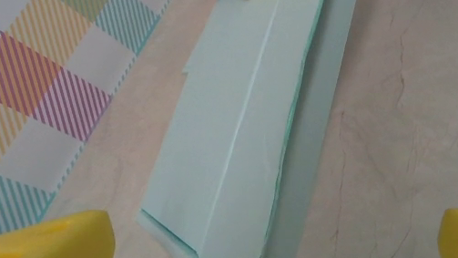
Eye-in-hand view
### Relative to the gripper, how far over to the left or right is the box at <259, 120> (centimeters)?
left: 0.6 cm

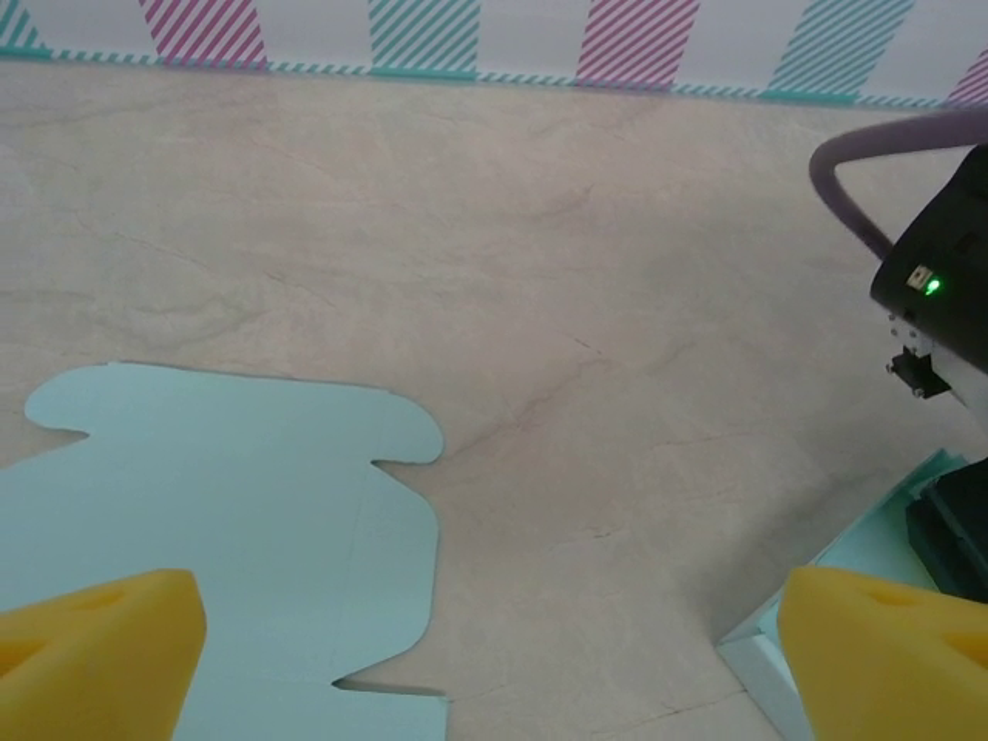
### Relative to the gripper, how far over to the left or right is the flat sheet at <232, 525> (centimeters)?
left: 12.0 cm

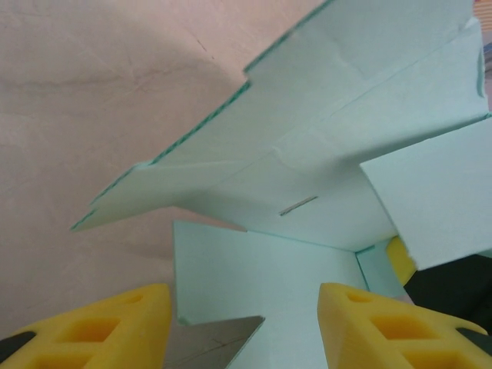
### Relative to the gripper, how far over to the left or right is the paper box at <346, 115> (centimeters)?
right: 2.7 cm

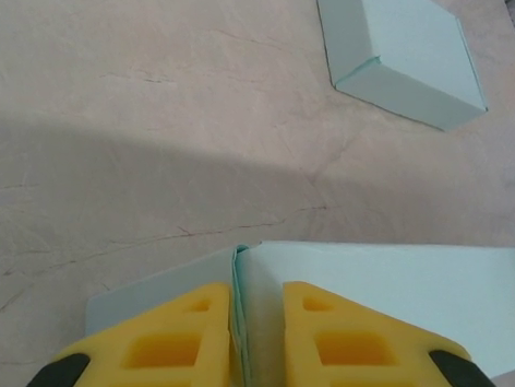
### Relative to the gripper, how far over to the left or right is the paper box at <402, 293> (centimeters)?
right: 4.1 cm

